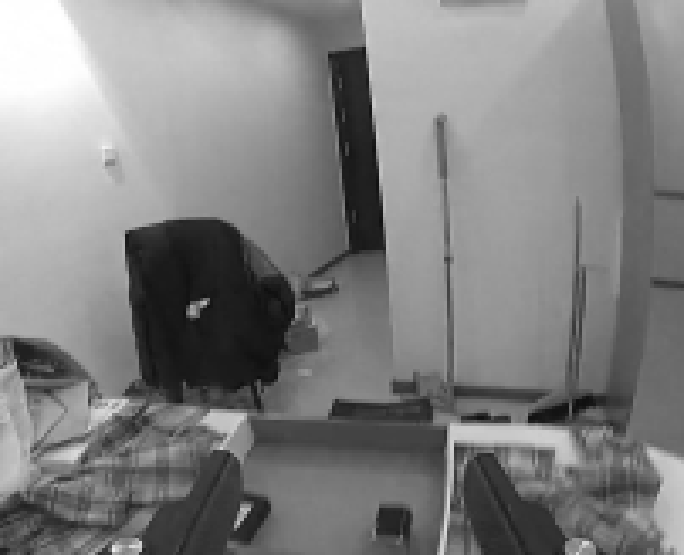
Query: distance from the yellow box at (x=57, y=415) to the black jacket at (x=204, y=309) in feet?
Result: Approximately 3 feet
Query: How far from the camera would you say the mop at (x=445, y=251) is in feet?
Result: Approximately 6 feet
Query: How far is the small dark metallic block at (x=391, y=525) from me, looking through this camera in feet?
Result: Approximately 1 foot
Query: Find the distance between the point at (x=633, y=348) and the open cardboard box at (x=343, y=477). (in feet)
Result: Approximately 4 feet
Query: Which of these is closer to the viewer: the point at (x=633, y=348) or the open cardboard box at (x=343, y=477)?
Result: The open cardboard box at (x=343, y=477)
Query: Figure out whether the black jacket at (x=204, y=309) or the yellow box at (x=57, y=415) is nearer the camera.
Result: The yellow box
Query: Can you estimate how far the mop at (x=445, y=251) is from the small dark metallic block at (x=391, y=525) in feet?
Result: Approximately 5 feet
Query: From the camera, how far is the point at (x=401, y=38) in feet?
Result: Approximately 5 feet
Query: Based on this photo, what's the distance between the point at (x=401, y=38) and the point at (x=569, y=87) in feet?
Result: Approximately 2 feet
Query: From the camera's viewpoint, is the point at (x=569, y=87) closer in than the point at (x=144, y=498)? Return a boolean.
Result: False
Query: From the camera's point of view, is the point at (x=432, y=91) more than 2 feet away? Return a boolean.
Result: True
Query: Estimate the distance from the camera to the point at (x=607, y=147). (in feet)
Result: Approximately 5 feet
